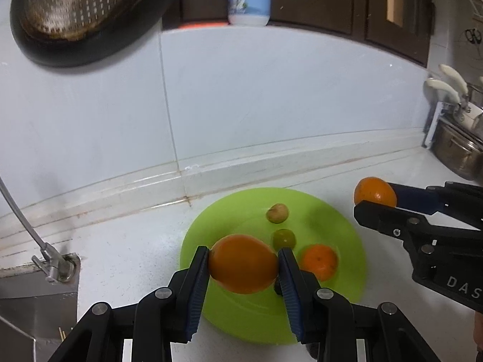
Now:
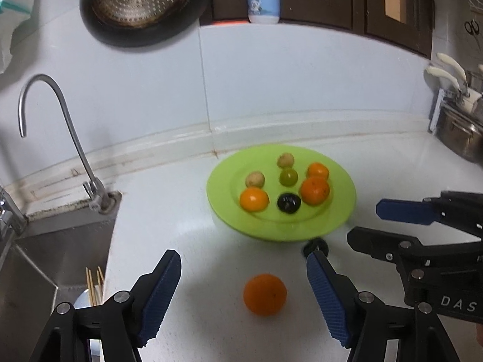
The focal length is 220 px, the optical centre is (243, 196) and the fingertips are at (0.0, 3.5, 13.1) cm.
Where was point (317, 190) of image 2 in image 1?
[323, 267]
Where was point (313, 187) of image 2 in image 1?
[318, 264]
